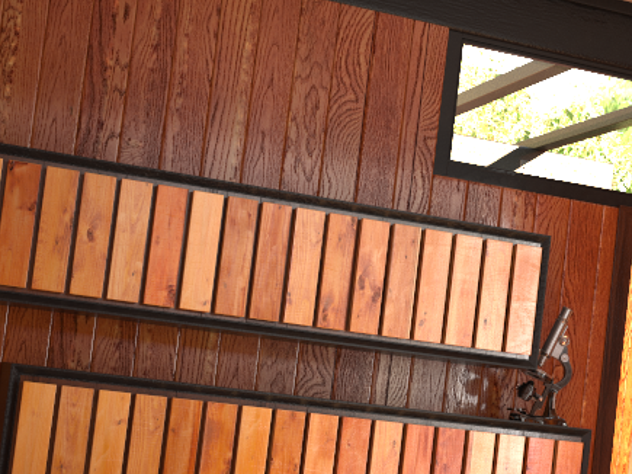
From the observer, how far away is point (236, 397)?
11.1 feet

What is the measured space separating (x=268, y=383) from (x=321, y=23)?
1072 mm

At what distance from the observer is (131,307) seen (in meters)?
3.33

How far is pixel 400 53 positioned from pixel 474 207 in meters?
0.52

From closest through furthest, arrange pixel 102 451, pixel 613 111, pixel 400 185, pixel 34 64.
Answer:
pixel 102 451 → pixel 34 64 → pixel 400 185 → pixel 613 111

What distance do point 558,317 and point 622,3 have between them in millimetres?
1078

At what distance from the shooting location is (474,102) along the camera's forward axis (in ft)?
13.2

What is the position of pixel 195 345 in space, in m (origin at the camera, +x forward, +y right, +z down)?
(3.67, -0.34, 0.31)

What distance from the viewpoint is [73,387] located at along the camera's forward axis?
3242mm

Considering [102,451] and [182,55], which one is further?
[182,55]

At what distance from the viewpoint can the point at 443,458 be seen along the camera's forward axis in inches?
139

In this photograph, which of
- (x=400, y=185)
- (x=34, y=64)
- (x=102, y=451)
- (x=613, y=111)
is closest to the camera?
(x=102, y=451)

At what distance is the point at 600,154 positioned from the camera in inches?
163

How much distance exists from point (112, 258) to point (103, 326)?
14.2 inches

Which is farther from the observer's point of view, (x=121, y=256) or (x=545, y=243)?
(x=545, y=243)

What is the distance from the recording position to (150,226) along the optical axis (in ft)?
11.0

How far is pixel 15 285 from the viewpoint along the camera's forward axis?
127 inches

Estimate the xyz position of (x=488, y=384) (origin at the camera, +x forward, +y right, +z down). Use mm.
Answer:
(3938, 533, 455)

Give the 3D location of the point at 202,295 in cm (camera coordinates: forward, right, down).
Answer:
(336, -29, 15)

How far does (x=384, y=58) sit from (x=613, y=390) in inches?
50.1

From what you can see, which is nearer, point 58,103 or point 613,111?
point 58,103

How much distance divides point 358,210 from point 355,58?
57 cm

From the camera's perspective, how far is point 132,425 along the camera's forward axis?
328 cm
